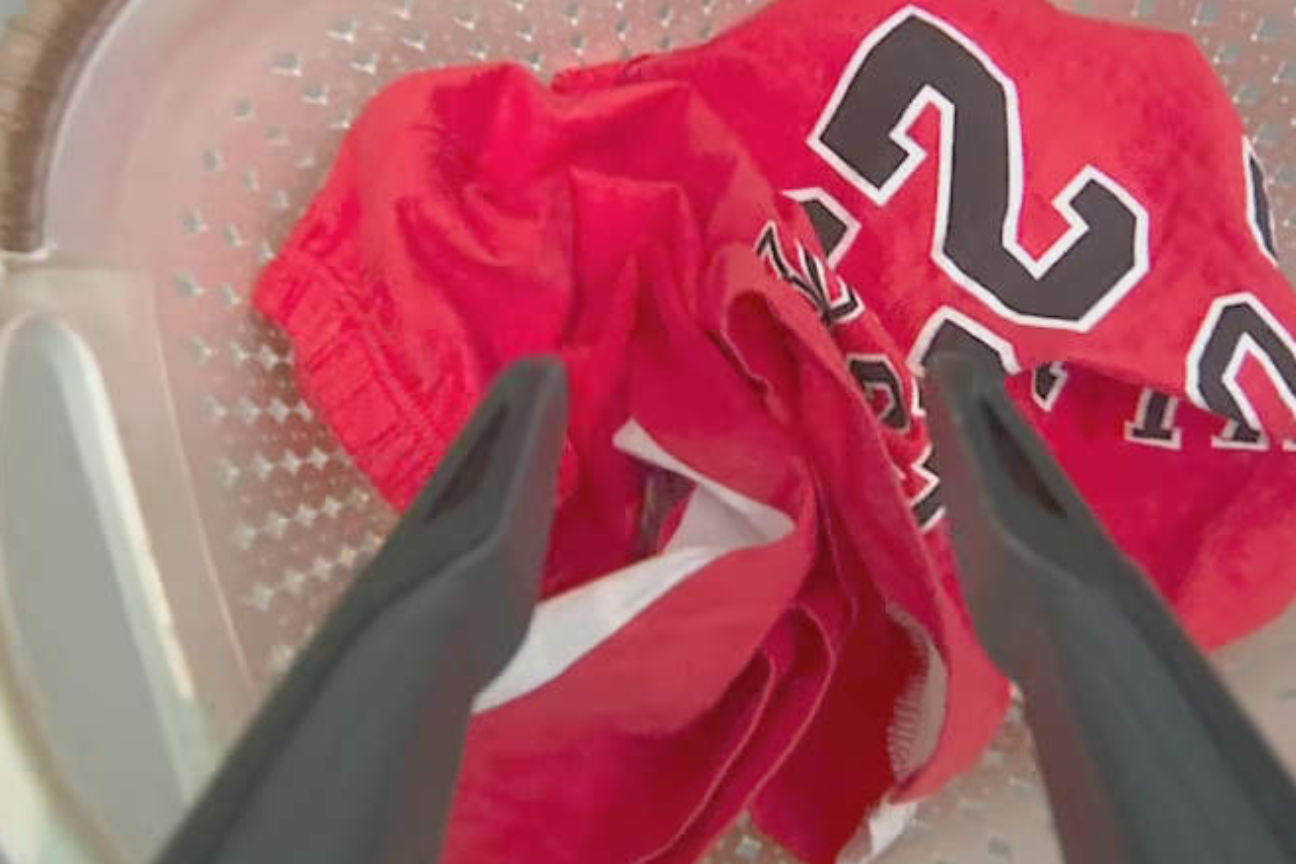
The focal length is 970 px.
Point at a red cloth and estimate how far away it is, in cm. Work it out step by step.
Location: (778, 204)
Endpoints: (726, 32), (927, 791)
Apparent size = √((927 - 726)² + (791 - 32)²) = 785 px
Physical size ≈ 15.6 cm
Depth = focal length · physical size / apparent size = 970 · 15.6 / 785 = 19.3 cm
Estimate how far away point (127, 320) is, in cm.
17.3
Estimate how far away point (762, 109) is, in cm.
20.3
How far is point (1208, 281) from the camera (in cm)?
18.1
